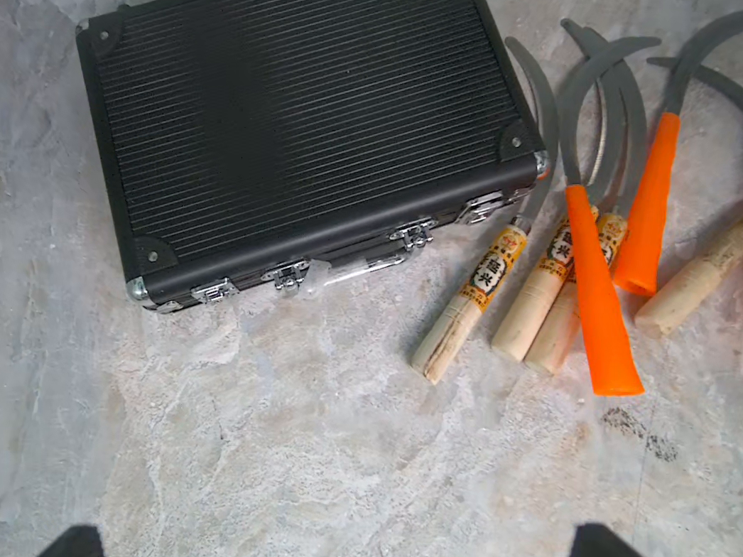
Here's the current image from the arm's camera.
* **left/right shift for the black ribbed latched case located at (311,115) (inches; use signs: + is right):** -0.6
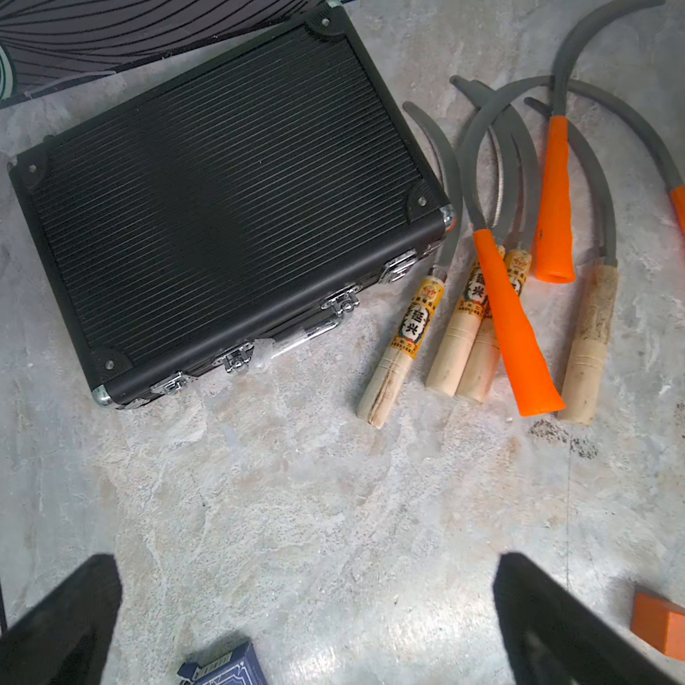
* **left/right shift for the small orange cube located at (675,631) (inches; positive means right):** +10.4
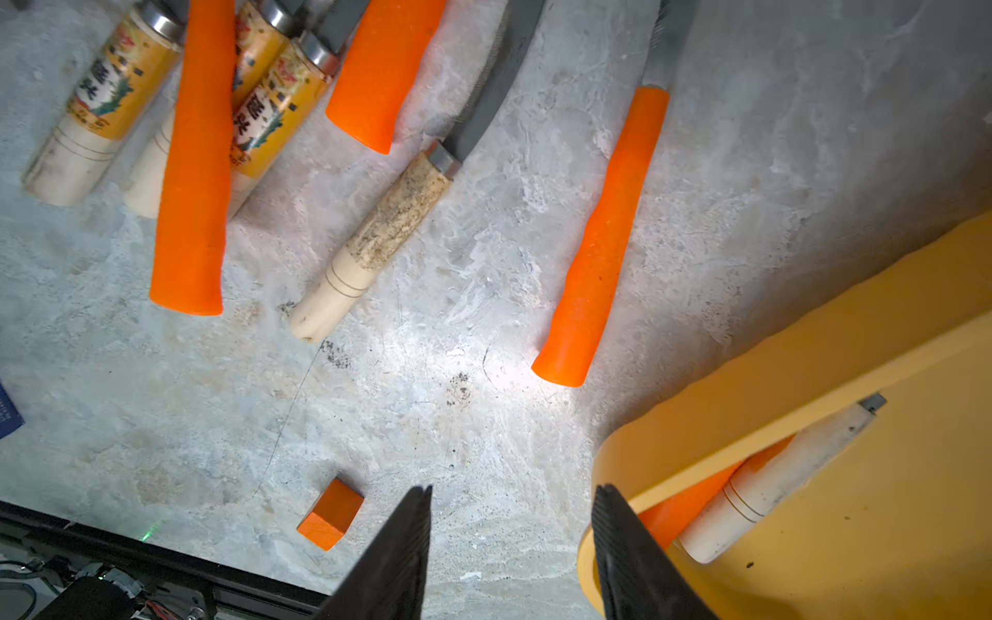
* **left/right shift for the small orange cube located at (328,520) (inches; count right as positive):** -5.2
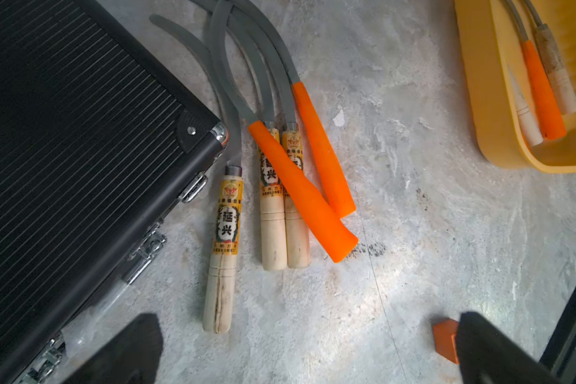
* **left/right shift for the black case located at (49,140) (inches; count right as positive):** -6.9
